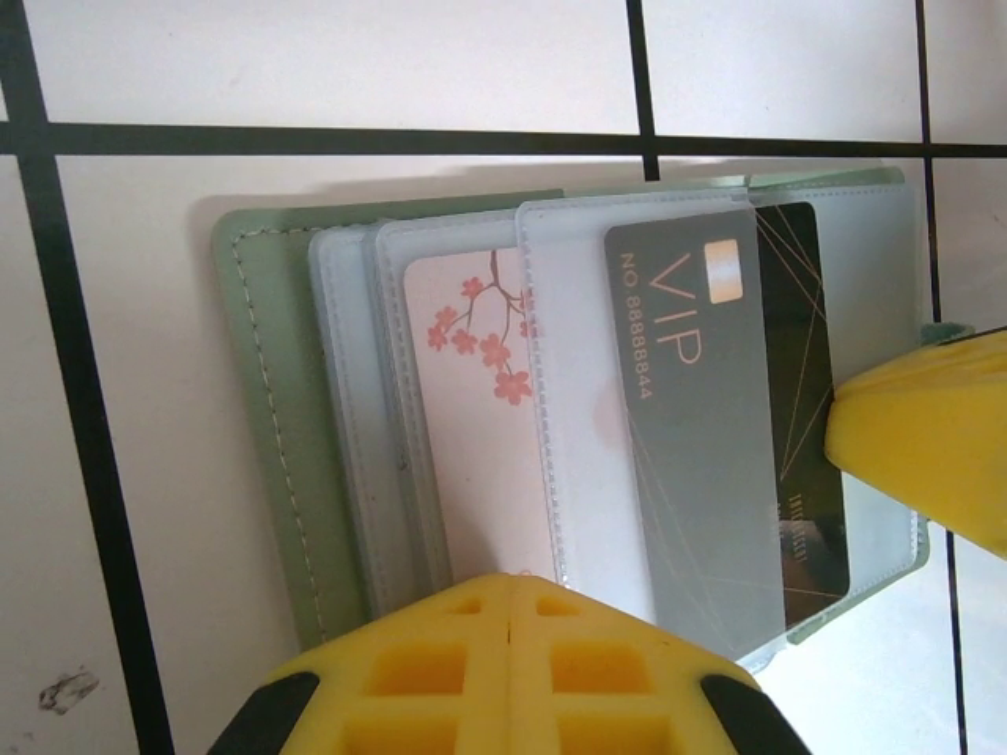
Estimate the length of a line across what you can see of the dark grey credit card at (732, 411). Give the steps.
True size ~ 8.3 cm
Opposite edges: (707, 216), (762, 643)
Apparent size = sqrt((762 - 707)**2 + (643 - 216)**2) = 431 px
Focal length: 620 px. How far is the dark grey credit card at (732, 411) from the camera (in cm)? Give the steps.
Distance = focal length * true size / apparent size = 620 * 8.3 / 431 = 11.9 cm
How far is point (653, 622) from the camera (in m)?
0.11
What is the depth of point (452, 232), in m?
0.09
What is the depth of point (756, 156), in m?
0.14
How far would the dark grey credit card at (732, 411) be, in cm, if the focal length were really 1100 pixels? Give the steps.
Distance = focal length * true size / apparent size = 1100 * 8.3 / 431 = 21.2 cm
